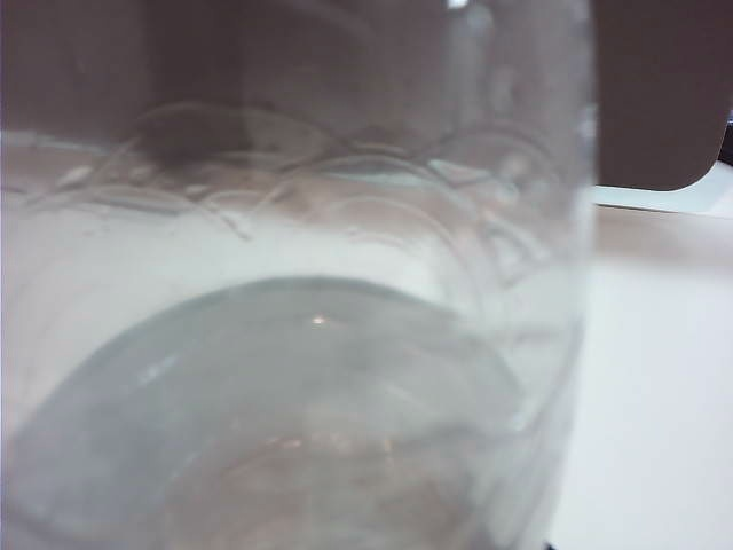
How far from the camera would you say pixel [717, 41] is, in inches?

13.7 inches.

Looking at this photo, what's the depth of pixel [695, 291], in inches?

12.7 inches.

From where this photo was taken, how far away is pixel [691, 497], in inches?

7.7 inches.

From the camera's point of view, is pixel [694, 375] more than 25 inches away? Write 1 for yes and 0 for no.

0

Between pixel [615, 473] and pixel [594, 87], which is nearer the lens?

Pixel [615, 473].

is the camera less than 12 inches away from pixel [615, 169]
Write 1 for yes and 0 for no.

0

